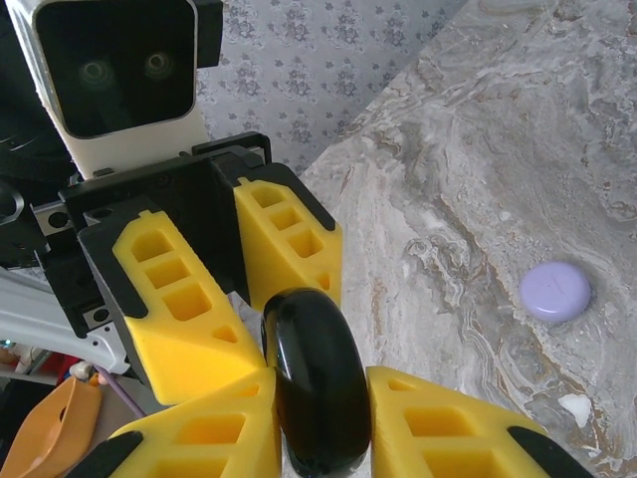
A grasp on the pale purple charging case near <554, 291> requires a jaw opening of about 5.0 cm.
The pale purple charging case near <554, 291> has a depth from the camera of 29.8 cm.
